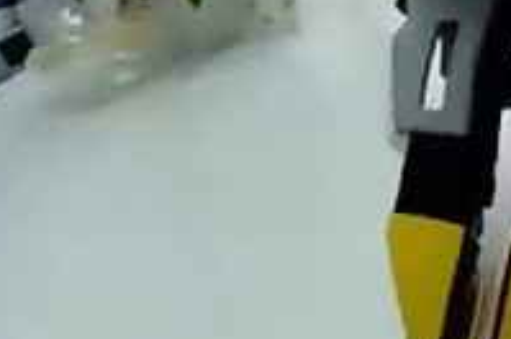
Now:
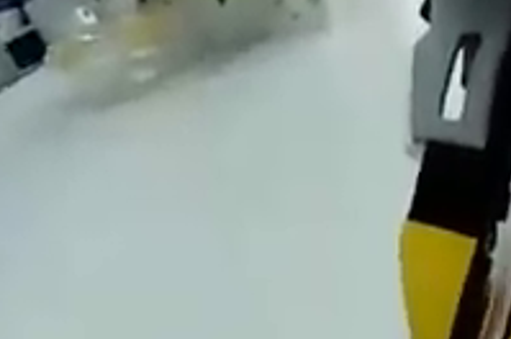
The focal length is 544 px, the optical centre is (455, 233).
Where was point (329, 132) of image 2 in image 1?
[287, 133]
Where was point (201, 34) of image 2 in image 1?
[176, 38]
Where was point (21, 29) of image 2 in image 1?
[12, 29]
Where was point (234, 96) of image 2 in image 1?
[204, 98]
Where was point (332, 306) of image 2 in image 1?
[266, 299]
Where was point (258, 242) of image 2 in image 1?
[207, 239]
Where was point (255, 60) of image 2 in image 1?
[228, 62]
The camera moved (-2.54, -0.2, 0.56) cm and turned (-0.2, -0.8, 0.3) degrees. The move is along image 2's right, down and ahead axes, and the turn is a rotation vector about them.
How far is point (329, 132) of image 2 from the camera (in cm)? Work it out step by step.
In image 1: (287, 133)
Lens distortion: too large to triangulate
Depth ≈ 33.0 cm
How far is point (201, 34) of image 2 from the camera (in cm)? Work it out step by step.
In image 1: (176, 38)
Lens distortion: too large to triangulate
Depth ≈ 52.3 cm
